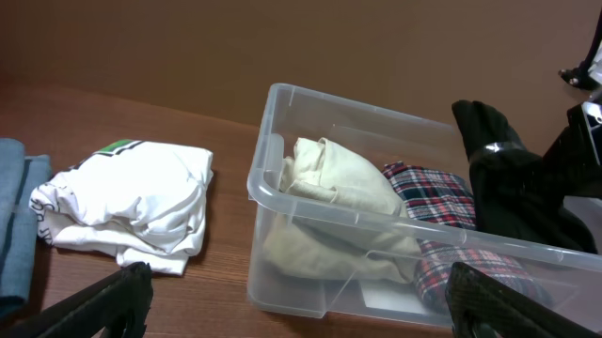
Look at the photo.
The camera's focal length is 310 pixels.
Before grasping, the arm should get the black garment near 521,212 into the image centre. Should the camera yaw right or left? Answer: Right.
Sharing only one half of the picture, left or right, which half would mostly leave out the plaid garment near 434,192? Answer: Left.
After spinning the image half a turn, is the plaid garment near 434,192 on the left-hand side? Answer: Yes.
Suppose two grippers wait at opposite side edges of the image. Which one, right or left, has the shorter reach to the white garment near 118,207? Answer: Left.
